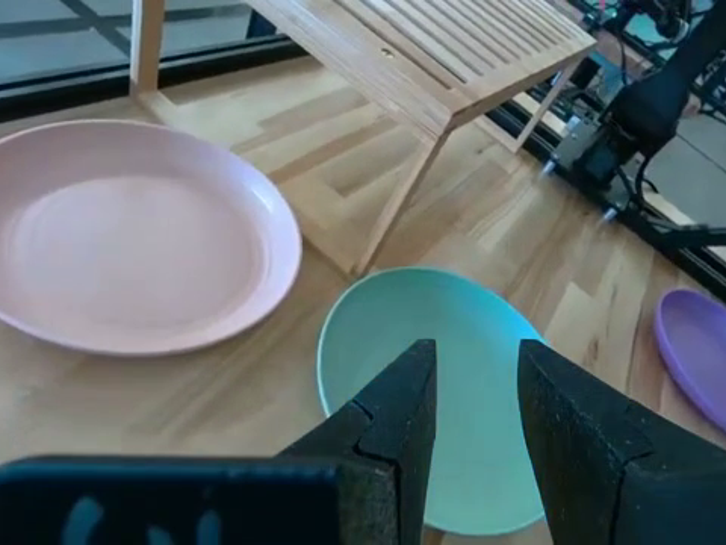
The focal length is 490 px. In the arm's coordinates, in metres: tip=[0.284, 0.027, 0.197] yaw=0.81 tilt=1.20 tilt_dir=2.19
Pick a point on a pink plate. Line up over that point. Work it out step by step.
Pink plate: at (127, 236)
Going straight down, the gripper lands: below the image
Gap right in the image: about -0.146 m
Gap up in the image: about 0.188 m
Image right, in the arm's axes = (cos(yaw), sin(yaw)) = (cos(0.81), sin(0.81)) = (0.689, 0.724)
Image up, in the arm's axes = (-sin(yaw), cos(yaw)) = (-0.724, 0.689)
Move = gap right * image right + gap up * image up = -0.146 * (0.689, 0.724) + 0.188 * (-0.724, 0.689) = (-0.237, 0.024) m
Goal = tip + move = (0.284, 0.027) + (-0.237, 0.024) = (0.047, 0.051) m
Distance to move = sqrt((-0.237)^2 + 0.024^2) = 0.238 m
Lined up before moving (within 0.02 m)? 0.238 >= 0.02, so no
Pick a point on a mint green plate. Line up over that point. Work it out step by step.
Mint green plate: at (407, 305)
Going straight down, the gripper lands: below the image
Gap right in the image: about 0.054 m
Gap up in the image: about 0.199 m
Image right, in the arm's axes = (cos(yaw), sin(yaw)) = (cos(0.81), sin(0.81)) = (0.689, 0.724)
Image up, in the arm's axes = (-sin(yaw), cos(yaw)) = (-0.724, 0.689)
Move = gap right * image right + gap up * image up = 0.054 * (0.689, 0.724) + 0.199 * (-0.724, 0.689) = (-0.107, 0.176) m
Goal = tip + move = (0.284, 0.027) + (-0.107, 0.176) = (0.177, 0.203) m
Distance to move = sqrt((-0.107)^2 + 0.176^2) = 0.206 m
Lined up before moving (within 0.02 m)? 0.206 >= 0.02, so no
